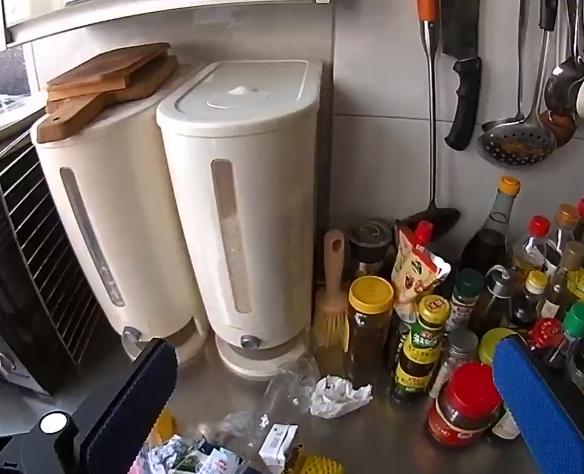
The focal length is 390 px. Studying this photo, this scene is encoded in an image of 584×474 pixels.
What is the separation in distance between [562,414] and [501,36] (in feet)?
1.59

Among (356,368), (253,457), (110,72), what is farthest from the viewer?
(356,368)

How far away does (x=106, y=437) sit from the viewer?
0.07 metres

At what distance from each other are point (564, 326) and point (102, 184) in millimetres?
503

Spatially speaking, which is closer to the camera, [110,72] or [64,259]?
[110,72]

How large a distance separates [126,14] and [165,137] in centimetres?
16.7

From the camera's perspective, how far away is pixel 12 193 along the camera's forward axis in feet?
1.24

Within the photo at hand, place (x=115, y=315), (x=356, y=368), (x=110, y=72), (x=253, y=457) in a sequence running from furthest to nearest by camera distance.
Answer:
(x=356, y=368) > (x=115, y=315) > (x=253, y=457) > (x=110, y=72)

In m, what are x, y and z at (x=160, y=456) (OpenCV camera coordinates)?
(-0.158, 0.252, 0.381)

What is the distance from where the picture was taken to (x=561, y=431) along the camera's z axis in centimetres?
6.3

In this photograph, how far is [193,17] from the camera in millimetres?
538

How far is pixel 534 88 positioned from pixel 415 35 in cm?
16.9

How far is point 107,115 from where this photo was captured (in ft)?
1.19

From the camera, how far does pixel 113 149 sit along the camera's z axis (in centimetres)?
36.0

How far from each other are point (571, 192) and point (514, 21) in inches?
12.42

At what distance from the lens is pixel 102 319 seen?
654 millimetres

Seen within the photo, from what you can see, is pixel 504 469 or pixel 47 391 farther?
pixel 47 391

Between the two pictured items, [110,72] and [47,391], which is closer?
[110,72]

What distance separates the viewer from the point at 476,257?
0.52m

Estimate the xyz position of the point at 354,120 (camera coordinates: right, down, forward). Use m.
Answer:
(0.082, -0.156, 0.501)

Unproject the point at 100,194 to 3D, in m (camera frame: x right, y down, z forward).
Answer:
(-0.204, -0.044, 0.377)

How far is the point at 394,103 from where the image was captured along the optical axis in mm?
479

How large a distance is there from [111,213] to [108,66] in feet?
0.58
